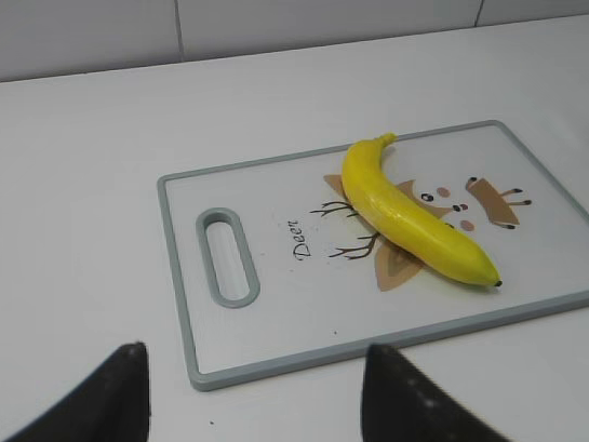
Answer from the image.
Which way to the banana from the tool tip, left or right?
=> right
What's the along-axis gap between the gripper tips and the banana, in meters?
=> 0.311
